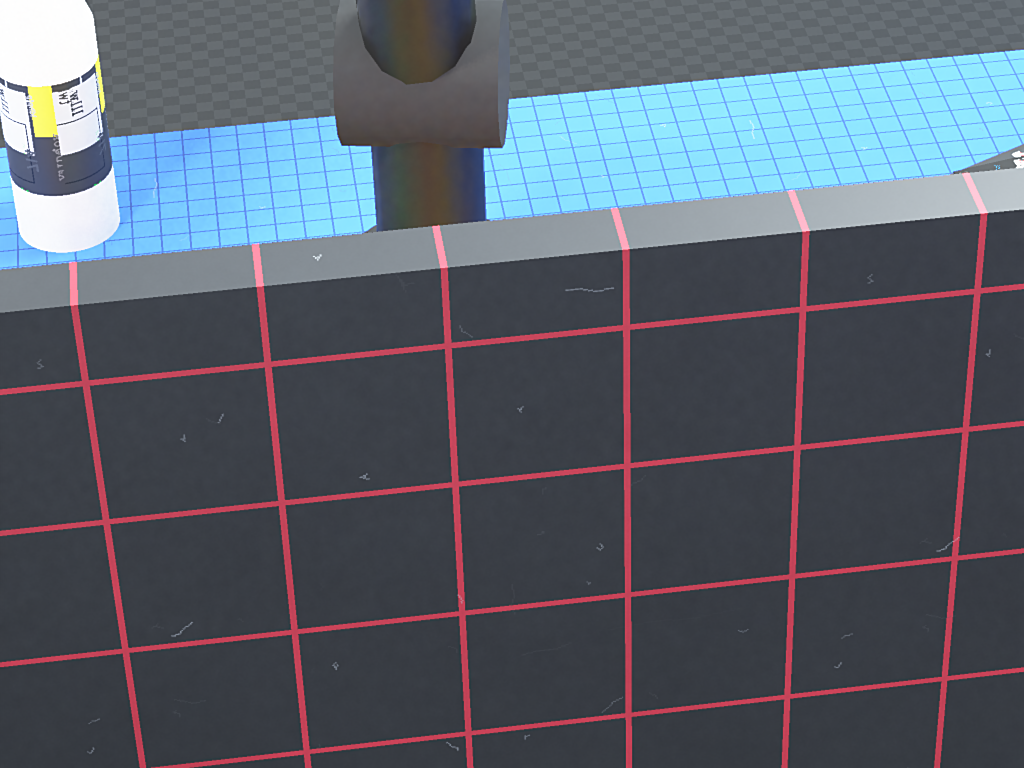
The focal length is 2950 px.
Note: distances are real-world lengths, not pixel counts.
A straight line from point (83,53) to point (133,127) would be 1.89 m long.
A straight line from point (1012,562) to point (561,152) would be 0.94 m long.
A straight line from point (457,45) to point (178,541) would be 0.73 m long.
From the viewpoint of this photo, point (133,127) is 3.54 m away.
